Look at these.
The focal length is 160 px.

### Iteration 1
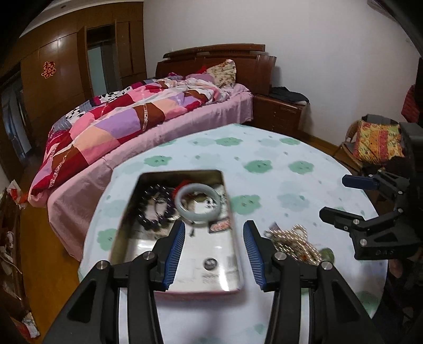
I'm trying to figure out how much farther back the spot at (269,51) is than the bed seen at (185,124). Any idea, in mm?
343 mm
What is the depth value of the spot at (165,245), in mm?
87 mm

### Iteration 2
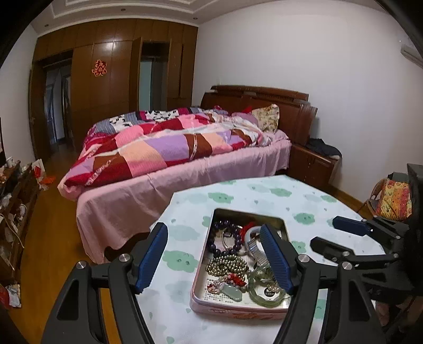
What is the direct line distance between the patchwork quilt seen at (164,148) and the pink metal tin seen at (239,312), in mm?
864 mm
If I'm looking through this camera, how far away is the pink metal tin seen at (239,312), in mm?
152 mm
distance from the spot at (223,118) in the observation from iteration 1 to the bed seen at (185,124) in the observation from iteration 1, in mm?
407 mm
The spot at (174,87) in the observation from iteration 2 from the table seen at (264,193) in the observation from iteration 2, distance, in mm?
3320 mm
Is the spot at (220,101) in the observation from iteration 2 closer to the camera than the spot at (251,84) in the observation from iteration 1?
no
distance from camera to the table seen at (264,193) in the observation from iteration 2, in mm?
457 mm
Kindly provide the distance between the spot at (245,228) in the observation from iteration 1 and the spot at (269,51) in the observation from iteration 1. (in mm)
2063 mm
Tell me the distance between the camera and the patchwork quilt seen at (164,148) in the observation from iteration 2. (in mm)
878 mm
